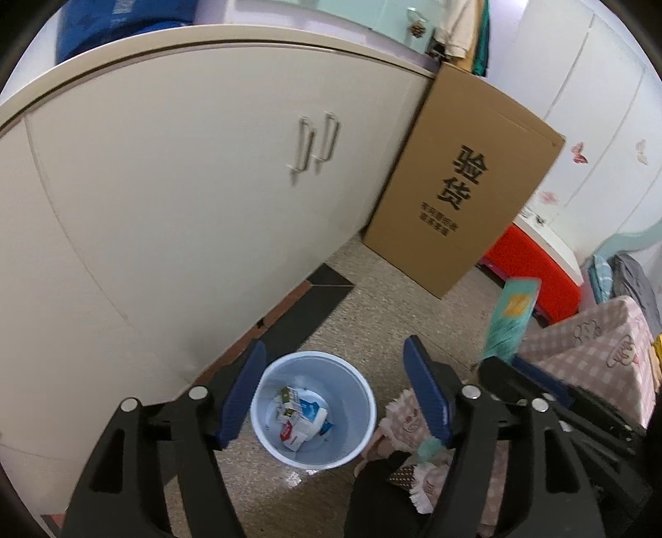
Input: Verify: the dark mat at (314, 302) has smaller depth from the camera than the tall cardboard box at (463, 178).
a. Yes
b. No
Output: b
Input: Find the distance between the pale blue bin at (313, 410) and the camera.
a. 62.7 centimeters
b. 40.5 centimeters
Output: a
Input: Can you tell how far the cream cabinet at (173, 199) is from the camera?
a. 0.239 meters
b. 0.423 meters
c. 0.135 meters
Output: a
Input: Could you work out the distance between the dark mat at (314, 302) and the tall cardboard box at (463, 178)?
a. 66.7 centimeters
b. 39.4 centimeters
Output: a
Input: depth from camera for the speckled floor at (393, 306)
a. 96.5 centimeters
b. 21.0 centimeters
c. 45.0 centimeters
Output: a
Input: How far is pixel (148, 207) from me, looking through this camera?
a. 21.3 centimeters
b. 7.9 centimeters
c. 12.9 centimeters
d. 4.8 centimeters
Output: a
